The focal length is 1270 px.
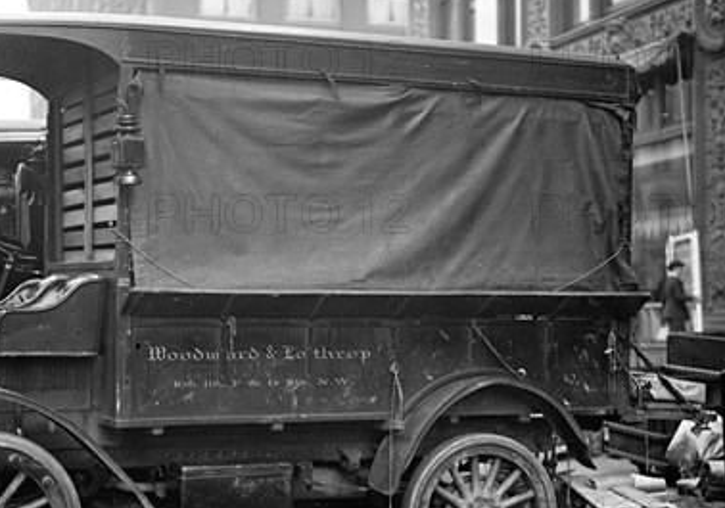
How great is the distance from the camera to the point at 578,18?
1735 centimetres

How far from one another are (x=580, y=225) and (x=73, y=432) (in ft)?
10.8

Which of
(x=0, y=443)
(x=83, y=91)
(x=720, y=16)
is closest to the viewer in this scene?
(x=0, y=443)

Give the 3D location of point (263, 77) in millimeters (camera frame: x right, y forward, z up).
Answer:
(-542, 6970, 967)

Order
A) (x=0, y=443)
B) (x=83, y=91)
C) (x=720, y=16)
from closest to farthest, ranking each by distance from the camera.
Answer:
(x=0, y=443)
(x=83, y=91)
(x=720, y=16)

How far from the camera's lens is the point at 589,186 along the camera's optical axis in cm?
790

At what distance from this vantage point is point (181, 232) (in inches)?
265

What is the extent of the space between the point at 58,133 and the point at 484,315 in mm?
2945

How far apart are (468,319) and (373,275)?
0.65 metres

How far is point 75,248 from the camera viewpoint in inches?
301

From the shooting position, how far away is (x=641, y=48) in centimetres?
1521

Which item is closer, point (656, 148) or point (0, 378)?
point (0, 378)

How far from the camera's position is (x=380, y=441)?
23.9 feet

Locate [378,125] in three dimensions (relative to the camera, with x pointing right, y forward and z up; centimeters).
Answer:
(9, 725, 73)

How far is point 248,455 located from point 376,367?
87 centimetres

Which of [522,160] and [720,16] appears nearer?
[522,160]

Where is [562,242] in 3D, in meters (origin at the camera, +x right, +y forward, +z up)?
(1.22, 7.74, 0.07)

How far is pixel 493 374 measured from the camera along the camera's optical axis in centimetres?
734

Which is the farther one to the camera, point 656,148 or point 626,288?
point 656,148

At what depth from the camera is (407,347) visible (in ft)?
23.6

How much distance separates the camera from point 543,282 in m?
7.61

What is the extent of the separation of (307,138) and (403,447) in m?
1.80

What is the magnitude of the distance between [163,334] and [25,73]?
2381 mm
